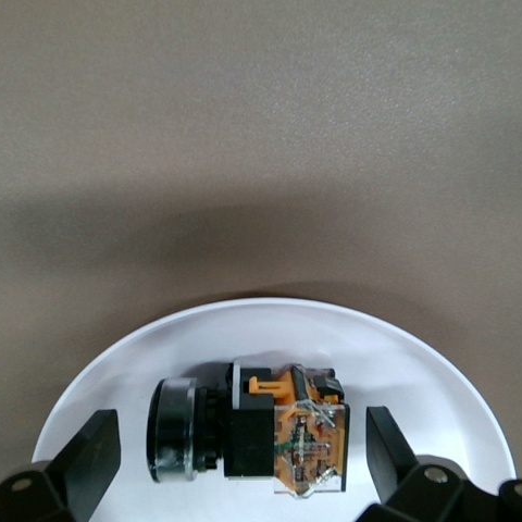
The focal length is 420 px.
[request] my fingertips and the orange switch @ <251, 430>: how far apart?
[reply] 3.0 centimetres
